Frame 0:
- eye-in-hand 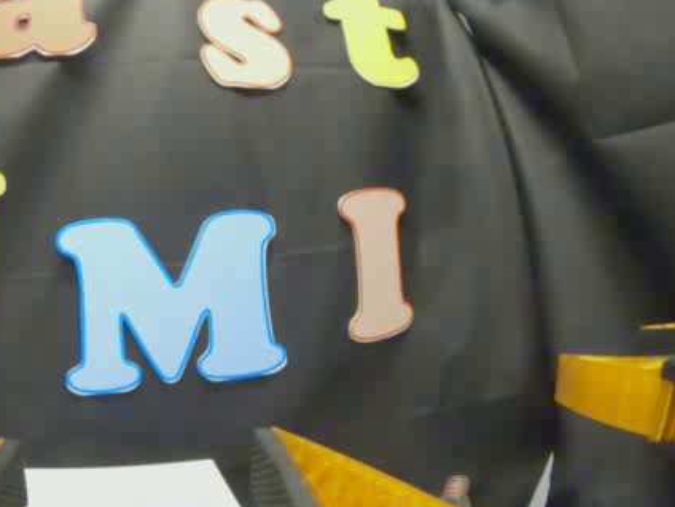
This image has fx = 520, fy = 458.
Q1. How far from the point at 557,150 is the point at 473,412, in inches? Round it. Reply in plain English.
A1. In the real scene, the point at 473,412 and the point at 557,150 are separated by 26 inches, point to point.

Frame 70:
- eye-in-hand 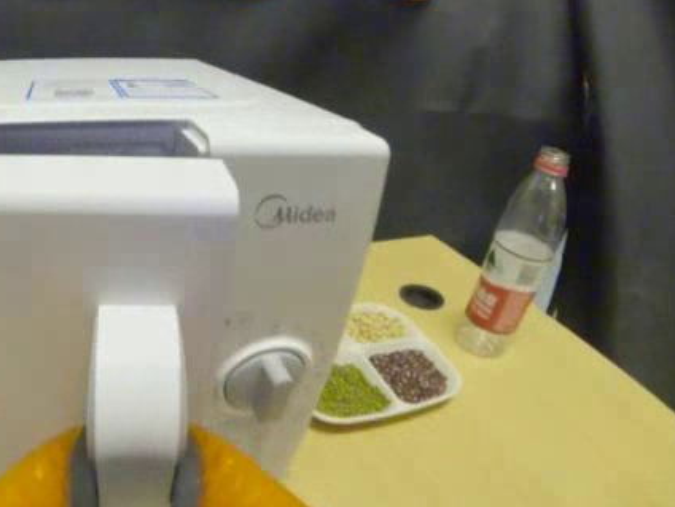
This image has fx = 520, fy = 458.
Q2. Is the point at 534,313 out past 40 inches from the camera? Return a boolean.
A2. false

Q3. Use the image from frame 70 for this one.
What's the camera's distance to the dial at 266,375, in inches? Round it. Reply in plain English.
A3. The distance between the lens and the dial at 266,375 is 9 inches.

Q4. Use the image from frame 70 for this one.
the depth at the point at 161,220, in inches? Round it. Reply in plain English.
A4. From where the picture was taken, the point at 161,220 is about 5 inches away.

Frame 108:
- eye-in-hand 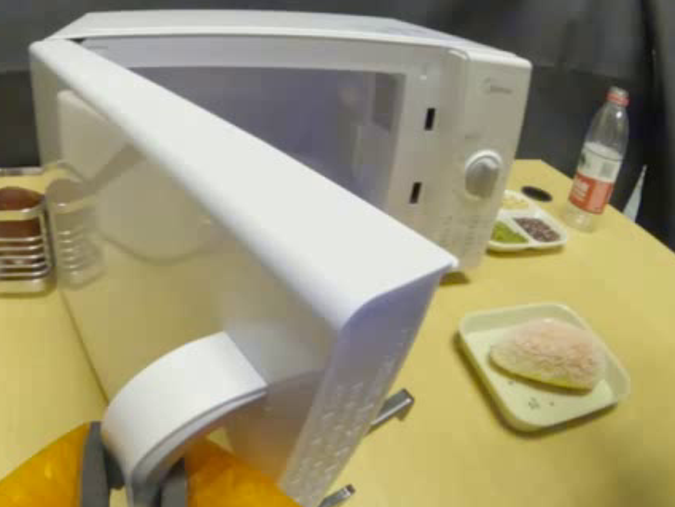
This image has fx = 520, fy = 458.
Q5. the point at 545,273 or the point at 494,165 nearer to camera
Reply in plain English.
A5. From the camera's viewpoint, the closer of the point at 545,273 and the point at 494,165 is the point at 494,165.

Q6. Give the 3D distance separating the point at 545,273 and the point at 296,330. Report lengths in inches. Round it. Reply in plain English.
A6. The vector from the point at 545,273 to the point at 296,330 has a length of 24 inches.

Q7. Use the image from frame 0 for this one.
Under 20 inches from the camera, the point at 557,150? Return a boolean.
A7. false

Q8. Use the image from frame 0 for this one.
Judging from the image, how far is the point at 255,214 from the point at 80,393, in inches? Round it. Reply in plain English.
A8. Measured point to point, the point at 255,214 and the point at 80,393 are 18 inches apart.

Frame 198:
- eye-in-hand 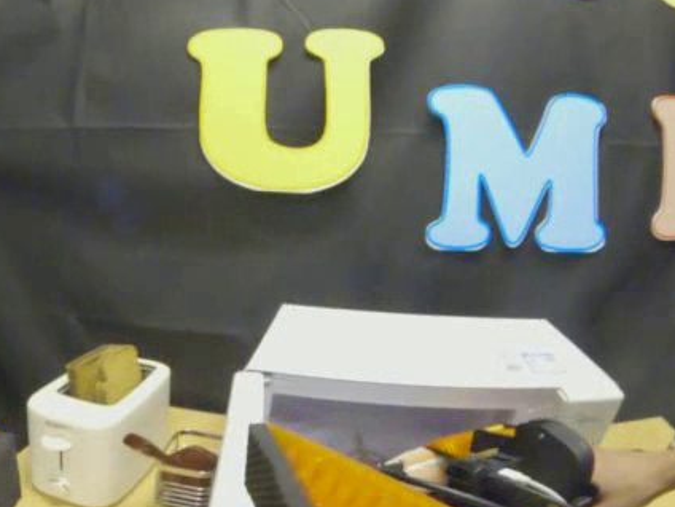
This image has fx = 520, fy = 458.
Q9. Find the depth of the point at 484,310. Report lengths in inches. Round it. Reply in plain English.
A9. The point at 484,310 appears at a camera distance of 38 inches.

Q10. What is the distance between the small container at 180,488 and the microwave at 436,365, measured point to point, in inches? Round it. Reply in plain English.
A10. Measured in 3D, the distance from the small container at 180,488 to the microwave at 436,365 is 14 inches.

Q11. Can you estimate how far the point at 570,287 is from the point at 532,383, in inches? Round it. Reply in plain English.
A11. The straight-line distance between the point at 532,383 and the point at 570,287 is 20 inches.

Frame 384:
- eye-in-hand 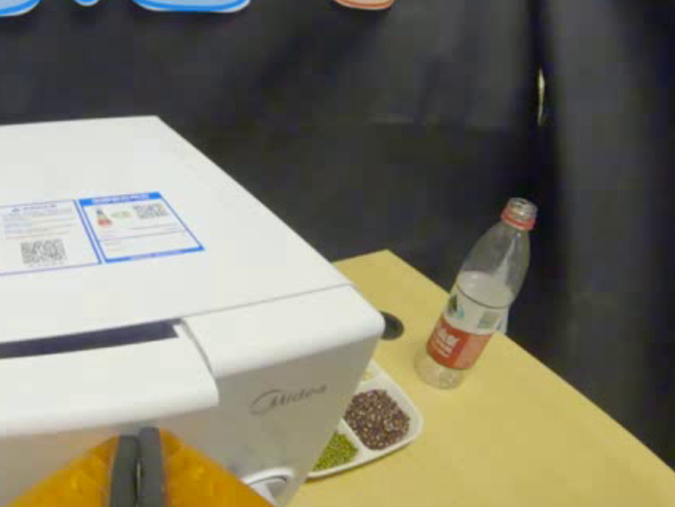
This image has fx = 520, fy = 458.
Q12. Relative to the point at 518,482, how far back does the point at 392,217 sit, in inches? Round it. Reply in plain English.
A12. From the camera, the point at 392,217 is more distant than the point at 518,482 by 18 inches.

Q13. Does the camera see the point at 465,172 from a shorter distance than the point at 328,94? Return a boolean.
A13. false

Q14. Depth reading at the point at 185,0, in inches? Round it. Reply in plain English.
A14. In camera coordinates, the point at 185,0 has a depth of 20 inches.

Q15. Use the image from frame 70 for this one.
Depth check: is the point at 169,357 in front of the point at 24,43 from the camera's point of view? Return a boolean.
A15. true

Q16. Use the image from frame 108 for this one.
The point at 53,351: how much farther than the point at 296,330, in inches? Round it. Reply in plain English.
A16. The depth gap between the point at 296,330 and the farther point at 53,351 is 11 inches.

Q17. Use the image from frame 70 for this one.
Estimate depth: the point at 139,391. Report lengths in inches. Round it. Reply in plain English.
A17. The distance between the camera and the point at 139,391 comes out to 4 inches.

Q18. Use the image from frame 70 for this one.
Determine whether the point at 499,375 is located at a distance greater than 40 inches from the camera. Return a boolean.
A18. false

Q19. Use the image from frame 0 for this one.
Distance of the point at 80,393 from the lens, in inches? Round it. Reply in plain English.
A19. The distance between the lens and the point at 80,393 is 28 inches.

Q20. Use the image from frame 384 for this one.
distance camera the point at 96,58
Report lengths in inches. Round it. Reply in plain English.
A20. Relative to the camera, the point at 96,58 sits at a depth of 19 inches.

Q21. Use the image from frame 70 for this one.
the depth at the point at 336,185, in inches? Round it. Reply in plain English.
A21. The distance from the camera to the point at 336,185 is 8 inches.

